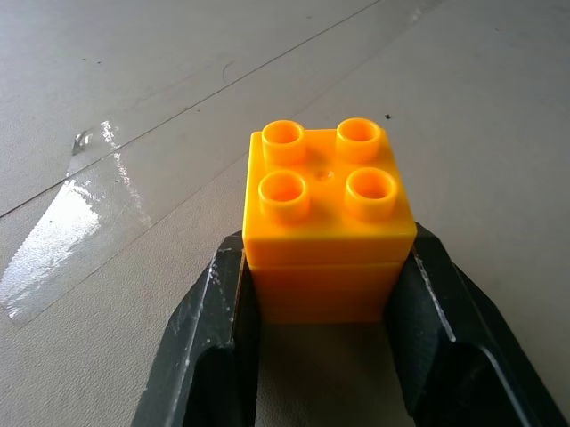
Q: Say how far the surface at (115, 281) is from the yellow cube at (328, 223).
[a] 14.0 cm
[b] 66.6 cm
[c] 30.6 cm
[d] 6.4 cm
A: d
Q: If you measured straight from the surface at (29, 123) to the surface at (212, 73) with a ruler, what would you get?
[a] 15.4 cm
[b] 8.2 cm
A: b
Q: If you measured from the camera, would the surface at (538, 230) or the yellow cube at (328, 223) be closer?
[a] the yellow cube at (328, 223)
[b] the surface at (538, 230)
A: a
